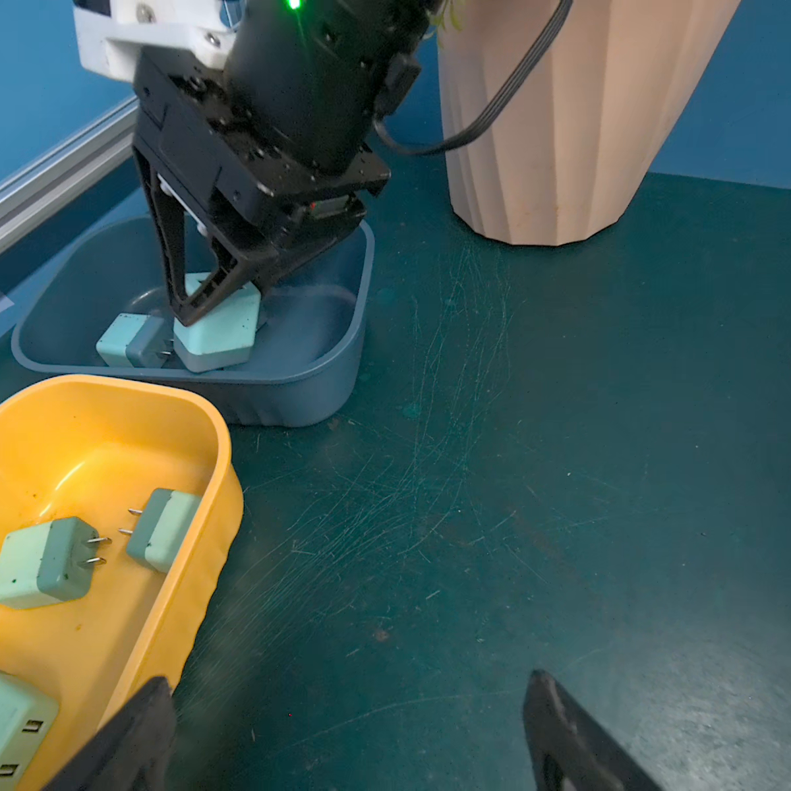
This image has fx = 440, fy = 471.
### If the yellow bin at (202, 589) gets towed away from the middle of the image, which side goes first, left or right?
left

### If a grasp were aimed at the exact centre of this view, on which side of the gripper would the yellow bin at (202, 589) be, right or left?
left

